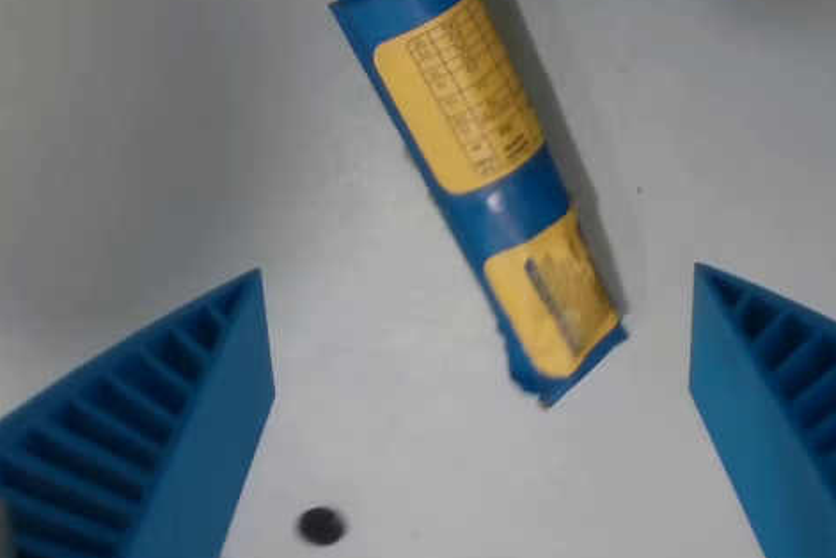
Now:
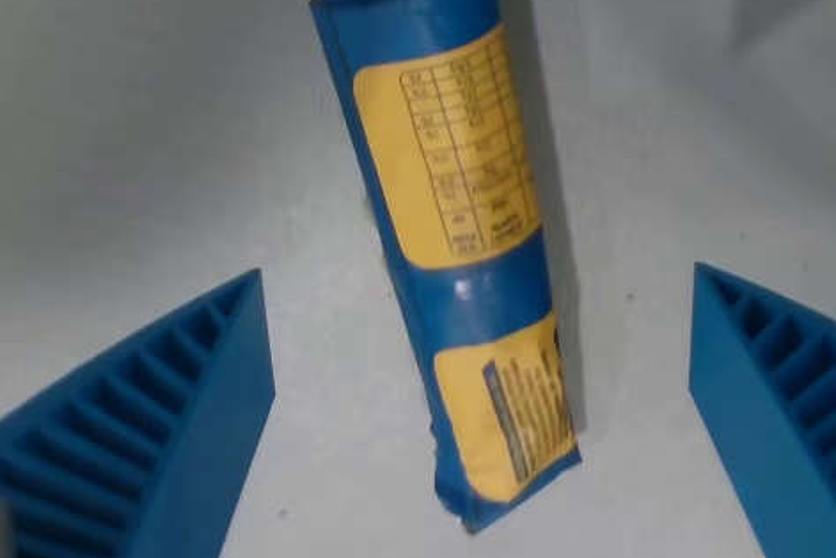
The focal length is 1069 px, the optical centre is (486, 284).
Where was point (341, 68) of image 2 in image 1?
[362, 49]
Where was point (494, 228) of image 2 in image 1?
[506, 149]
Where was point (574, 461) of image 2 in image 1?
[621, 335]
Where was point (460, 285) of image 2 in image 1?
[491, 200]
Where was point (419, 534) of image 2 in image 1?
[511, 425]
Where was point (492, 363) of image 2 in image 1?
[530, 260]
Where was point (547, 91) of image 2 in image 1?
[530, 34]
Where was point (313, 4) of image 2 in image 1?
[331, 6]
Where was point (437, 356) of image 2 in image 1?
[486, 263]
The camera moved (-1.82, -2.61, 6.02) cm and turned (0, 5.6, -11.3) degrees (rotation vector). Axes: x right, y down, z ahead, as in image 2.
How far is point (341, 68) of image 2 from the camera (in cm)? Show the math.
Same point in image 1: (362, 49)
Lens distortion: small
With the camera's turn undone = (362, 49) rotated by (0, -5.6, 11.3) degrees = (305, 15)
Shift in y = 15 − 68 = -53 px
Pixels from centre = 15 − 284 = -269 px
Depth = (focal length × move down − pixels from centre × move ahead) ÷ shift = (1069 × (-2.61) − (-269) × 6.02) ÷ (-53) = (-2790.09 − (-1619.38)) ÷ (-53) = -1170.71 ÷ (-53) = 22.1 cm
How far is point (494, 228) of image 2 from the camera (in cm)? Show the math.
Same point in image 1: (506, 149)
Lens distortion: small
With the camera's turn undone = (506, 149) rotated by (0, -5.6, 11.3) degrees = (428, 145)
Shift in y = 145 − 228 = -83 px
Pixels from centre = 145 − 284 = -139 px
Depth = (focal length × move down − pixels from centre × move ahead) ÷ shift = (1069 × (-2.61) − (-139) × 6.02) ÷ (-83) = (-2790.09 − (-836.78)) ÷ (-83) = -1953.31 ÷ (-83) = 23.5 cm
